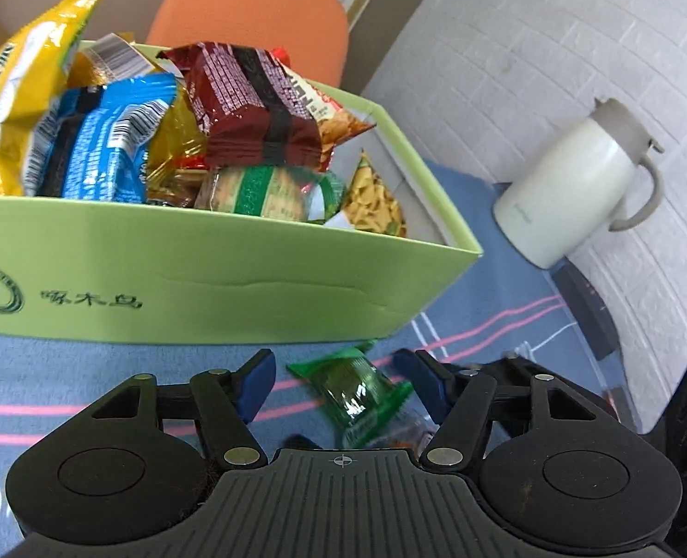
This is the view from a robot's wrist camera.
The small green snack packet located at column 356, row 392 lies at a distance from the white jug located at column 571, row 184 of about 393 mm.
In the real scene, the green box located at column 202, row 282 and the surface at column 213, row 109 are separated by 67 mm, point to point.
Comparing how far the small green snack packet located at column 356, row 392 and the green box located at column 202, row 282 are from the camera, the nearer is the green box.
